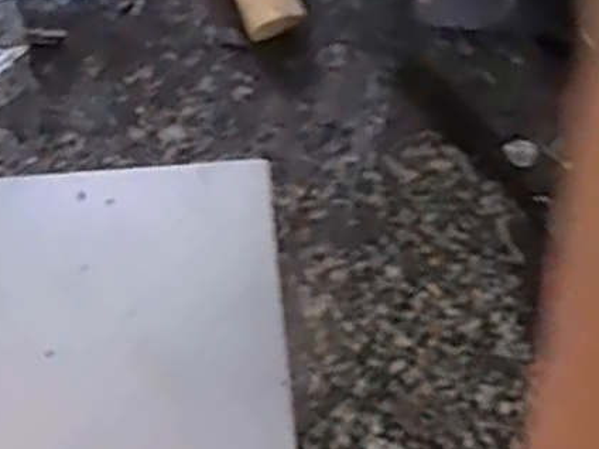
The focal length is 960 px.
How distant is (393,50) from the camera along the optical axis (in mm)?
427

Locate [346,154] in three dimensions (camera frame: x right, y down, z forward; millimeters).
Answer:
(20, -30, 414)

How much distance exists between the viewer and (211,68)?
419 millimetres

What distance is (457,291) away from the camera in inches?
15.87

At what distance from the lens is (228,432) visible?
0.36 meters

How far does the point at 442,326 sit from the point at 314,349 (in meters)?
0.05

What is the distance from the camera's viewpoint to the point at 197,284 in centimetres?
36.8

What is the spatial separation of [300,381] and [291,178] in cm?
8.4

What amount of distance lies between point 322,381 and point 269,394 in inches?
1.39

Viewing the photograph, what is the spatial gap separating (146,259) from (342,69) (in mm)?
125

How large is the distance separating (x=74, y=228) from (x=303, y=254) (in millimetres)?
95

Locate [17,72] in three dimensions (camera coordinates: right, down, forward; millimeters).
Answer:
(-117, -63, 386)

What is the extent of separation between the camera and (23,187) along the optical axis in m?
0.37

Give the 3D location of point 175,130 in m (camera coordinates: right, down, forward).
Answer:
(-0.054, -0.041, 0.410)

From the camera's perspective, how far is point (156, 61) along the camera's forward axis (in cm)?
41.7

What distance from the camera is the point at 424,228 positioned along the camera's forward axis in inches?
16.11

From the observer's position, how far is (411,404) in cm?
39.0

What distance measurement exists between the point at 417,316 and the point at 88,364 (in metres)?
0.13
